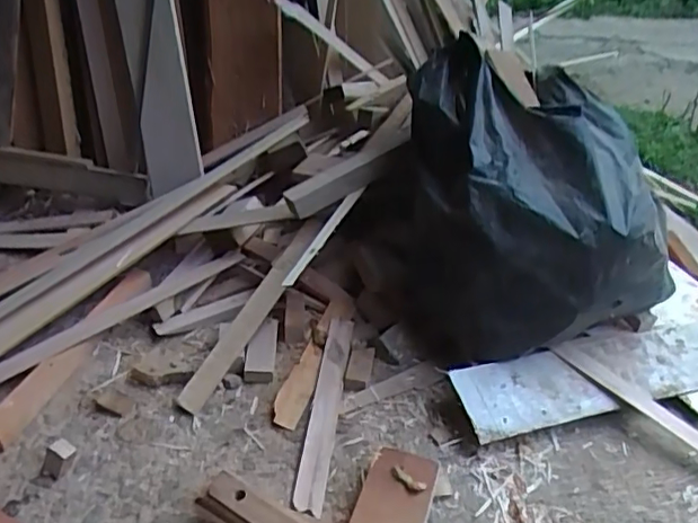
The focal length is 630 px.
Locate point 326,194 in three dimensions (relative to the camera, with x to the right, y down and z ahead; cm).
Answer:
(-2.7, -8.1, 75.8)

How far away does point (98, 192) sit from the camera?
3.122 ft

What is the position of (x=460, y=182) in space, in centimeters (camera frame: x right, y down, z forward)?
(11.4, -8.1, 64.3)

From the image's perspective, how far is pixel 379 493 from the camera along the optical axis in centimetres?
56.9

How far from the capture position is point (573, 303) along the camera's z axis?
2.079 ft

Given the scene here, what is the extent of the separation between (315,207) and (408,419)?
0.892ft

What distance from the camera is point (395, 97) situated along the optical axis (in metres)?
0.92

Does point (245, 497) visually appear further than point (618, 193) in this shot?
No

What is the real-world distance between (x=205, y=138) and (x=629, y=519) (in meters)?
0.77

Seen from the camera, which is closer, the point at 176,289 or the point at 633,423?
the point at 633,423

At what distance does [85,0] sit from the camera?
939 millimetres

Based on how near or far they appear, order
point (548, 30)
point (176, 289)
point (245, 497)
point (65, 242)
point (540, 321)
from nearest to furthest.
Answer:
1. point (245, 497)
2. point (540, 321)
3. point (176, 289)
4. point (65, 242)
5. point (548, 30)

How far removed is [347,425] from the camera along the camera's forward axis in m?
0.65

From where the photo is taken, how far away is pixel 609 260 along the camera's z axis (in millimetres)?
636

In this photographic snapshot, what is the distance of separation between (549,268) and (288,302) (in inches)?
13.01

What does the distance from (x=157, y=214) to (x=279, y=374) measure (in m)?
0.31

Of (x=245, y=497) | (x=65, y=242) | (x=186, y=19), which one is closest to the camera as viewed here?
(x=245, y=497)

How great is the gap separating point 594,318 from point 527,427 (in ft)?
0.45

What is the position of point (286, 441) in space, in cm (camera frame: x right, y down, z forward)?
(-6.3, 18.2, 64.0)

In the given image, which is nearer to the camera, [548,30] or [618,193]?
[618,193]

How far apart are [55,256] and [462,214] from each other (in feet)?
1.80

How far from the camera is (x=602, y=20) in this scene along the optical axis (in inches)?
101.78

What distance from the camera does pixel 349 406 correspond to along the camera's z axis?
672 millimetres
